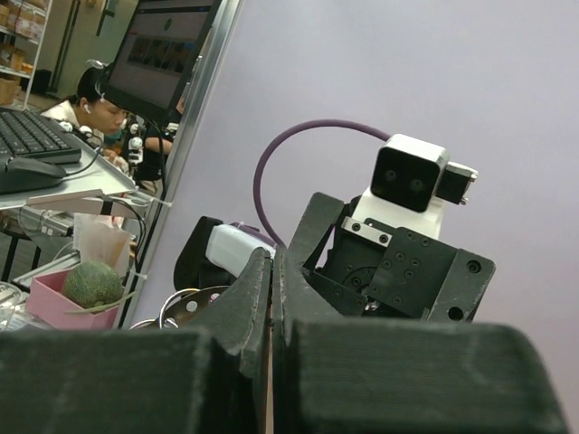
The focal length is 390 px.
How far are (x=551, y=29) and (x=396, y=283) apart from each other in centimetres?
65.1

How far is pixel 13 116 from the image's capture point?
0.66m

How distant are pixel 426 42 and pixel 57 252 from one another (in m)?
1.21

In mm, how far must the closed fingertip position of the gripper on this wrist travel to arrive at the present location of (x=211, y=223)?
415

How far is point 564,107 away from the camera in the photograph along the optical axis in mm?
677

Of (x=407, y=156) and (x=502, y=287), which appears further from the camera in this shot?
(x=502, y=287)

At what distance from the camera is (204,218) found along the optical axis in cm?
55.2

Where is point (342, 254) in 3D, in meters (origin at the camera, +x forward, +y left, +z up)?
(0.270, -0.036, -0.026)

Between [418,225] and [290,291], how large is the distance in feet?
0.61

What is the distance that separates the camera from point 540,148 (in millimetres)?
692

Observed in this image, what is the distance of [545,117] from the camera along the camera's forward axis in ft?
2.24

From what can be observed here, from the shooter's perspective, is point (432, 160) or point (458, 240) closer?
point (432, 160)

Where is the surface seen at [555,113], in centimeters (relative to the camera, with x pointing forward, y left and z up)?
(68.0, -45.4, 17.8)

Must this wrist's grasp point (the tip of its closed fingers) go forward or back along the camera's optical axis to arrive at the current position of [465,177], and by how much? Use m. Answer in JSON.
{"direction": "forward", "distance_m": 0.097}

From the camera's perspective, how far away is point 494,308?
0.75 m

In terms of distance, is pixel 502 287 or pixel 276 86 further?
pixel 502 287

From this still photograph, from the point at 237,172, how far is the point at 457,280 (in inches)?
21.73

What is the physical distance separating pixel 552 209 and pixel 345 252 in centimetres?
62.1

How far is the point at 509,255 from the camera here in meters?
0.73

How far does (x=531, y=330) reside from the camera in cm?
75.9

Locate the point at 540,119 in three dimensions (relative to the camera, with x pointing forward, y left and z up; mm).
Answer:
(683, -432, 168)

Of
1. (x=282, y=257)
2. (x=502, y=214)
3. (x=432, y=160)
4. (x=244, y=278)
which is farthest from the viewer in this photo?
(x=502, y=214)

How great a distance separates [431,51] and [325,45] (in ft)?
0.59

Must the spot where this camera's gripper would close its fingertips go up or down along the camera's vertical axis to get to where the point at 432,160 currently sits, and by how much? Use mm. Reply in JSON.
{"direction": "up", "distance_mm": 52}

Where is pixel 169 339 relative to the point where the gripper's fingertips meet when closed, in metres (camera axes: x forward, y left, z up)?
(-0.115, -0.002, 0.006)

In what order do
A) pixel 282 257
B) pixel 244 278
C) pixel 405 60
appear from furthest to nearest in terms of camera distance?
1. pixel 405 60
2. pixel 282 257
3. pixel 244 278

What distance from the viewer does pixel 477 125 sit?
0.69 metres
